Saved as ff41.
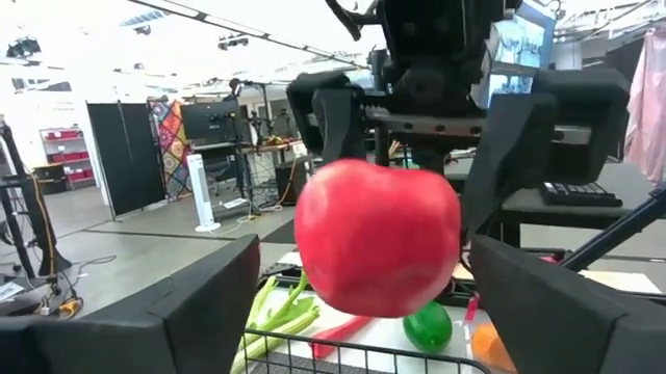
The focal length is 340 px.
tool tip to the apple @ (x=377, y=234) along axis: 1.3 cm.
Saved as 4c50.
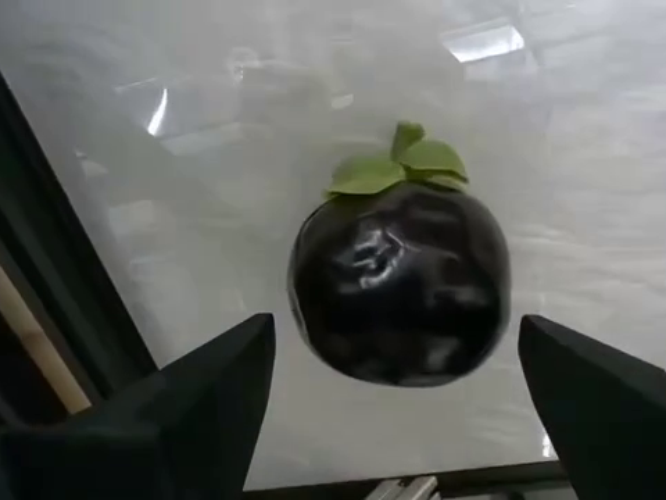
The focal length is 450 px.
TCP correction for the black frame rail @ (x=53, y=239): Left: 12.3 cm, then up: 0.4 cm.
